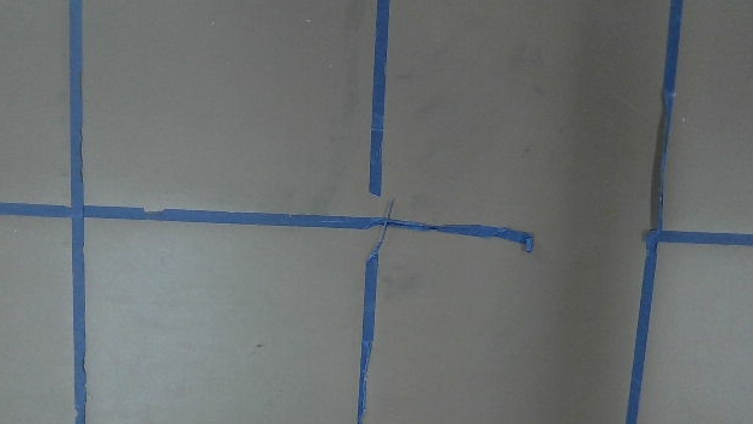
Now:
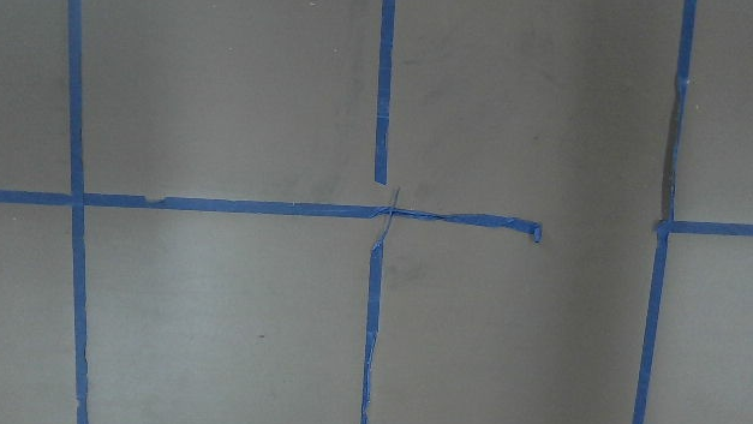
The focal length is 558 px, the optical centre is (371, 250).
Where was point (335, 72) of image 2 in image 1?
[331, 87]
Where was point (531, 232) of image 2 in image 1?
[523, 242]
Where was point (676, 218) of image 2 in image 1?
[665, 227]
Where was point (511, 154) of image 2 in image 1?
[502, 165]
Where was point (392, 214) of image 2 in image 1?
[386, 225]
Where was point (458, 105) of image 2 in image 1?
[450, 118]
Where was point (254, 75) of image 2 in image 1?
[251, 89]
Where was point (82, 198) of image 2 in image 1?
[82, 210]
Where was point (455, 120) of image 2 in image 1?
[448, 133]
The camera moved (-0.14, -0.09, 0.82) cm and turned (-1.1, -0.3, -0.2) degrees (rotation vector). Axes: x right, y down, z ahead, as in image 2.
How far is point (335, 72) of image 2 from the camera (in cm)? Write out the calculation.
Match in image 1: (331, 87)
Lens distortion: small
With the camera's turn undone = (331, 87) rotated by (1.1, 0.3, 0.2) degrees = (334, 75)
Disparity in y = 75 − 72 = 3 px, too small to triangulate
Depth ≈ 43.9 cm
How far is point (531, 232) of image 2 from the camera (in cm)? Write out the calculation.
Match in image 1: (523, 242)
Lens distortion: small
With the camera's turn undone = (523, 242) rotated by (1.1, 0.3, 0.2) degrees = (526, 232)
Disparity in x = 526 − 531 = -5 px, too small to triangulate
Depth ≈ 46.1 cm
